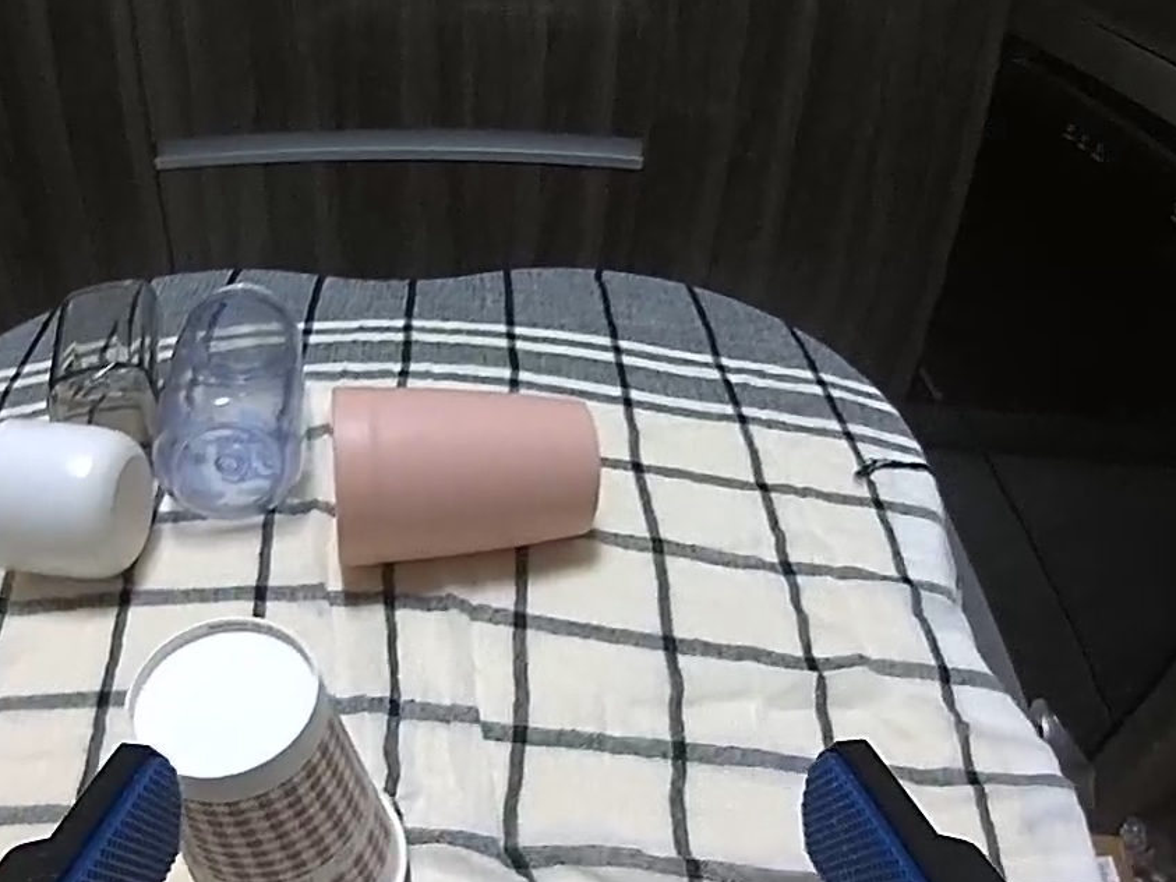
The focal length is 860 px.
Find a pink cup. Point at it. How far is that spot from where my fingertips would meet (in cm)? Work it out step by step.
Where the fingertips would meet: pixel (499, 754), depth ~ 12.9 cm
Pink cup: pixel (435, 475), depth ~ 32.5 cm
Forward = object depth - fingertip depth = 32.5 - 12.9 = 19.6 cm
Right of the fingertips ~ -2.2 cm
Down from the fingertips ~ -5.3 cm
Distance = sqrt(forward**2 + right**2 + down**2) = sqrt(19.6**2 + (-2.2)**2 + (-5.3)**2) = 20.4 cm
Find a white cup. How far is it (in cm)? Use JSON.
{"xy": [56, 494], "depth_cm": 31.2}
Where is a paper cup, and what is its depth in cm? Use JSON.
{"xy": [296, 853], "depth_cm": 20.8}
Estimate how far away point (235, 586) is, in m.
0.35
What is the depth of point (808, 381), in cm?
46.8
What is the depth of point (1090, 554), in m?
0.66
